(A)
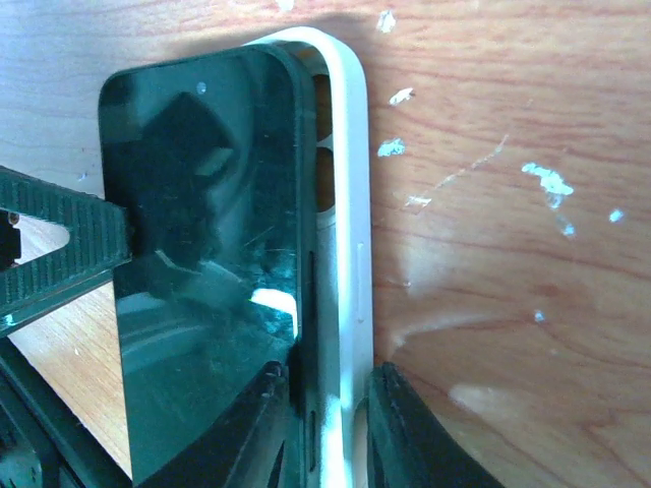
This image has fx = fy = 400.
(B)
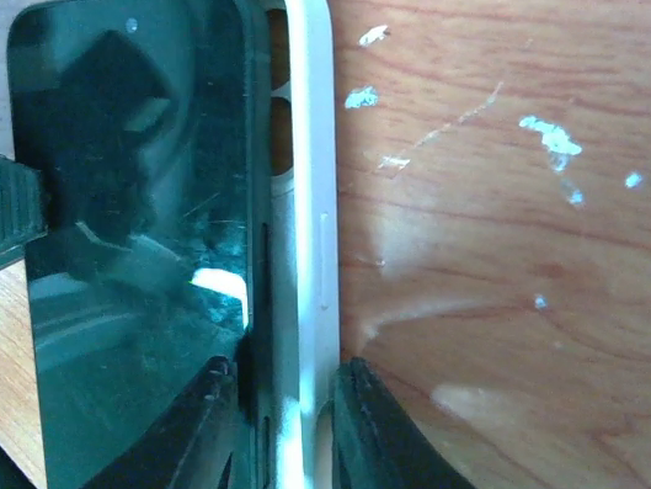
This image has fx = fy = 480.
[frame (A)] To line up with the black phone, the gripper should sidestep left.
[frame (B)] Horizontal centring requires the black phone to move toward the right.
